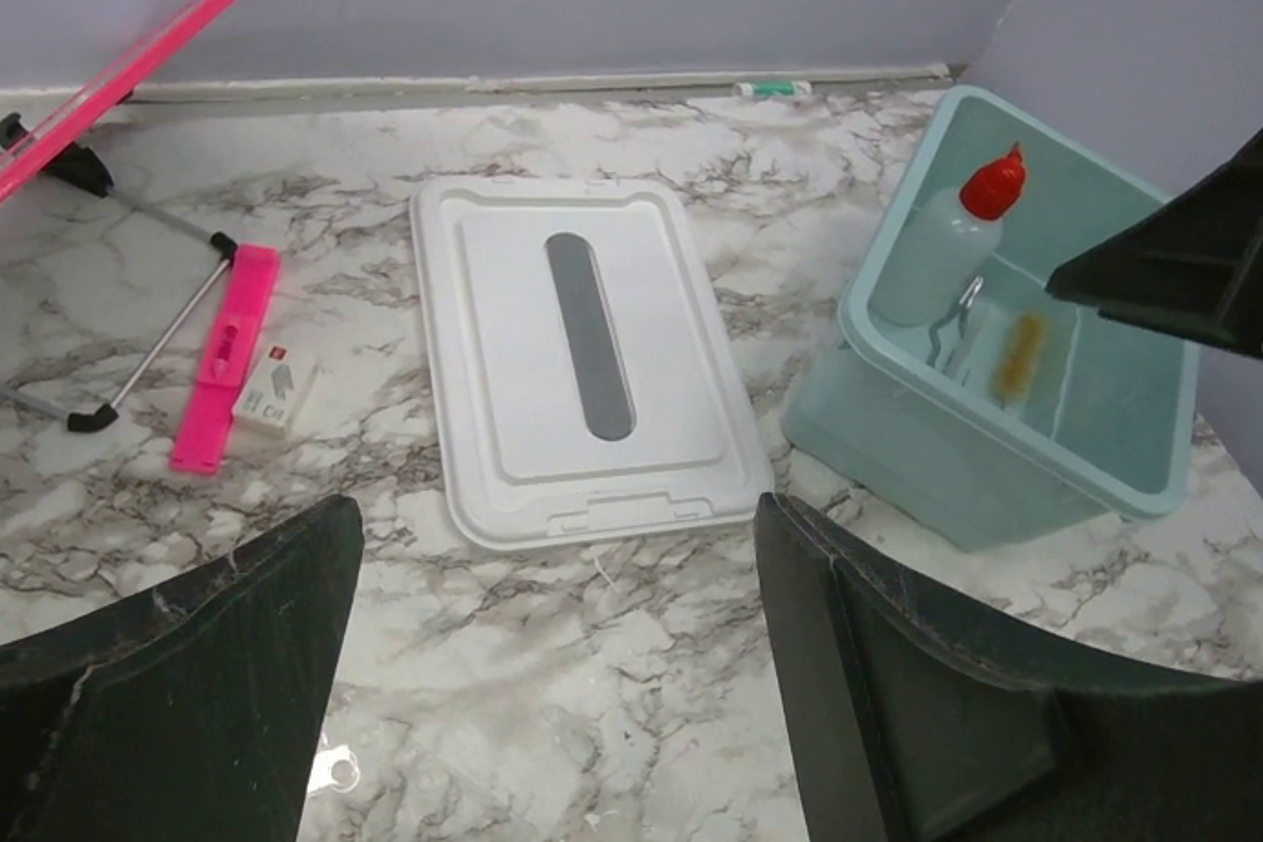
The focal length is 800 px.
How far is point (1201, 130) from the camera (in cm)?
68.3
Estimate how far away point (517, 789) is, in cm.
41.1
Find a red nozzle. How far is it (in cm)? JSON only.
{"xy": [994, 187], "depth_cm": 53.4}
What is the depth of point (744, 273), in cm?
63.0
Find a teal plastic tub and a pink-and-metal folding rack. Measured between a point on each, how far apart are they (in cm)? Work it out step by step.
Teal plastic tub: at (950, 487), depth ≈ 49.8 cm
Pink-and-metal folding rack: at (224, 357), depth ≈ 47.4 cm
Gap across the image ≈ 45.4 cm
Depth gap = 49.8 - 47.4 = 2.4 cm
Total distance = sqrt(gap across the image^2 + depth gap^2) = sqrt(45.4^2 + 2.4^2) = 45.5 cm
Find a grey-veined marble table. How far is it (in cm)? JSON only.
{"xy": [588, 734], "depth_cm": 43.3}
